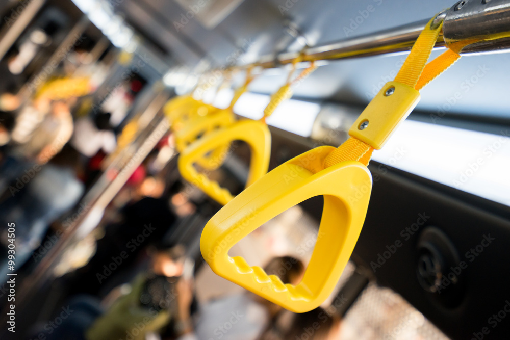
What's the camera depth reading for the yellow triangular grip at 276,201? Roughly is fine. 25 cm from the camera.
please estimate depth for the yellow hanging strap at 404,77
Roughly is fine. 26 cm, roughly.
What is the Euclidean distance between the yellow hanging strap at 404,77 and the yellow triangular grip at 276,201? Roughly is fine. I'd say 12 cm.
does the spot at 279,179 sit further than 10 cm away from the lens yep
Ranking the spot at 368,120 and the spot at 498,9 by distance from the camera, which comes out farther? Farther: the spot at 368,120
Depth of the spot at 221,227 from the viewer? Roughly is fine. Around 25 cm.
